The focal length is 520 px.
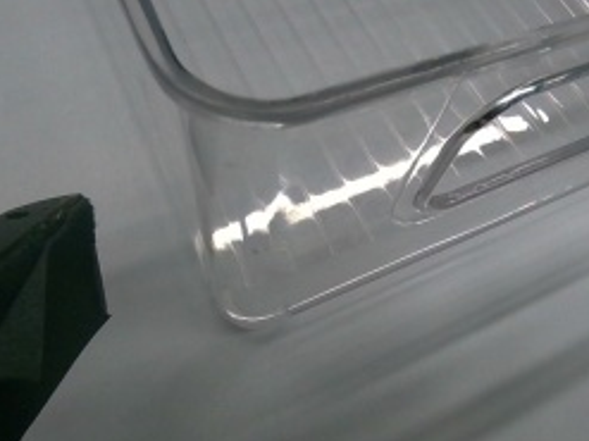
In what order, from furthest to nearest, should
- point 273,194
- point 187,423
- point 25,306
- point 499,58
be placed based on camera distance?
point 499,58
point 273,194
point 187,423
point 25,306

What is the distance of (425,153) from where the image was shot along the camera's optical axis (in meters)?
0.143

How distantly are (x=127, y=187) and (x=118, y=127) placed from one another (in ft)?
0.059

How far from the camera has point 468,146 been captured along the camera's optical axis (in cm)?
14.5

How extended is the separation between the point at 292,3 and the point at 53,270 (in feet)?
0.396

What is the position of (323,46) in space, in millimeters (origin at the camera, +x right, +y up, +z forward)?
(9, 52, 157)

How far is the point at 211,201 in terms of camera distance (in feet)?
0.428

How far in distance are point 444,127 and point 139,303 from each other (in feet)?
0.311

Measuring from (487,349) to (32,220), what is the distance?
98 millimetres

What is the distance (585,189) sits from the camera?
0.143 meters

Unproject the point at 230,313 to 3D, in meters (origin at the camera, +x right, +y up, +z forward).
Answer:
(-0.014, -0.021, 0.117)

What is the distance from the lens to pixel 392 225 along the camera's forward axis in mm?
132

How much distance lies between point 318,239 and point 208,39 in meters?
0.070

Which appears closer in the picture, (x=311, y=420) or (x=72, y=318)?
(x=72, y=318)

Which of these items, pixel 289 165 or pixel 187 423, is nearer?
pixel 187 423

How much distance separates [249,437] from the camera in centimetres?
10.6

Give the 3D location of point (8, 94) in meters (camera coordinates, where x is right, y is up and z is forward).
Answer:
(-0.073, 0.032, 0.140)

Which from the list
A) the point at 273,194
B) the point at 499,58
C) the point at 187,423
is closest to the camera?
the point at 187,423

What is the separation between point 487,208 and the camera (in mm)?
137

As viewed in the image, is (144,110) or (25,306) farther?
(144,110)

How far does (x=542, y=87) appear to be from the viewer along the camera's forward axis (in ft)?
0.520

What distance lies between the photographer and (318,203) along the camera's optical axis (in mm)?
133

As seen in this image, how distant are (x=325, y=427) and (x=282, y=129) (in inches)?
3.02
